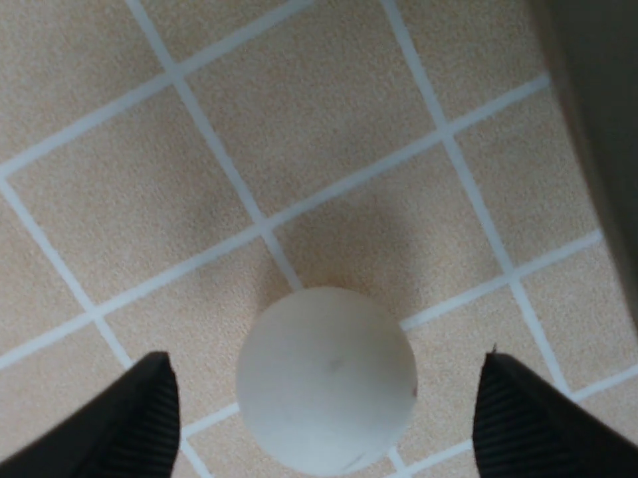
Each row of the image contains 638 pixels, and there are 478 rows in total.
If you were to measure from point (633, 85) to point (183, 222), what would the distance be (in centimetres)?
10.3

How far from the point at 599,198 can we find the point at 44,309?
13.1 centimetres

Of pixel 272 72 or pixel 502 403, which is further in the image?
pixel 272 72

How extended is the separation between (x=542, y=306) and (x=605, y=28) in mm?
63

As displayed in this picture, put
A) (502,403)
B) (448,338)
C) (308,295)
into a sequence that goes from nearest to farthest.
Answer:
(502,403) → (308,295) → (448,338)

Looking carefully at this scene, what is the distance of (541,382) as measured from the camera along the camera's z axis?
0.102 m

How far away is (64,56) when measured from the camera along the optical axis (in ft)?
0.418

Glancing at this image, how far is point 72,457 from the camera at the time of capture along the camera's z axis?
3.06 inches

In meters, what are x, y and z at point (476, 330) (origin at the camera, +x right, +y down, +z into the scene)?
(0.038, 0.022, 0.146)

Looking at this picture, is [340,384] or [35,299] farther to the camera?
[35,299]

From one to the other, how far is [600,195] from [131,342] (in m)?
0.115

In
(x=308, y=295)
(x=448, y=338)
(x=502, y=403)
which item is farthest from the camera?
(x=448, y=338)

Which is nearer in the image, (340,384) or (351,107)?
(340,384)

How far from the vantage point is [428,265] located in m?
0.142

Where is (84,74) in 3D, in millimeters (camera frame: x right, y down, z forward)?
(-50, -35, 129)

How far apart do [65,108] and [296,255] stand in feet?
0.197

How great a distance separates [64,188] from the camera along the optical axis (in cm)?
13.5

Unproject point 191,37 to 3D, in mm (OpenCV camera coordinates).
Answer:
(-27, -42, 127)

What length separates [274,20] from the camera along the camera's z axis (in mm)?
126

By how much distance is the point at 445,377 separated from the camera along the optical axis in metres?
0.150

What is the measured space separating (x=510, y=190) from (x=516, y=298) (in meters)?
0.027

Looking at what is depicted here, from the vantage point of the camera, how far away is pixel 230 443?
0.154 meters

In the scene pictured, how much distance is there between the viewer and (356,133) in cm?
13.3
